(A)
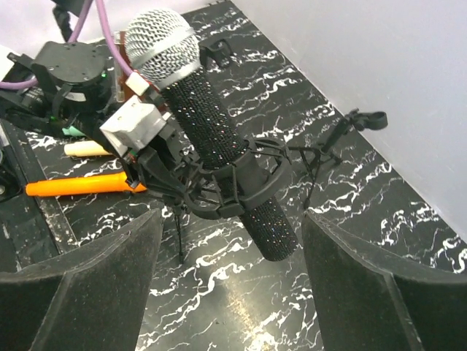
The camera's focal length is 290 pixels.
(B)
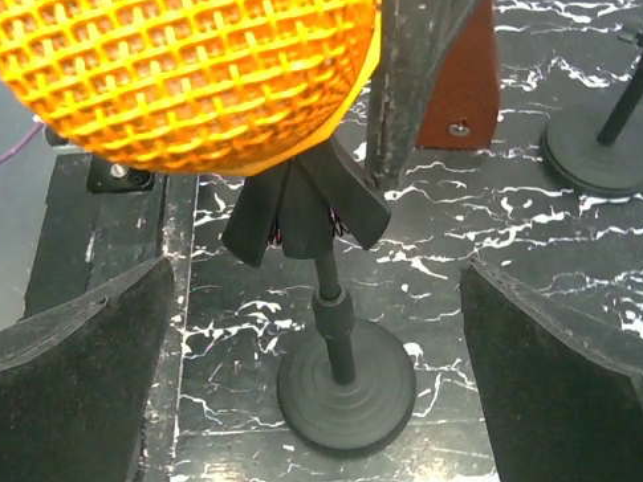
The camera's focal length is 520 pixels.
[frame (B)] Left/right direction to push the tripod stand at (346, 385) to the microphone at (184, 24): left.
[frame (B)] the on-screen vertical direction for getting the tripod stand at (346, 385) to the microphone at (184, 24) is up
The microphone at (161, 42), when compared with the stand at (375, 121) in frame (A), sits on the left.
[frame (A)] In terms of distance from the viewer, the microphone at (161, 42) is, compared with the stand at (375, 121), closer.
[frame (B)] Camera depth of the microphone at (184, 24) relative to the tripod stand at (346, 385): closer.
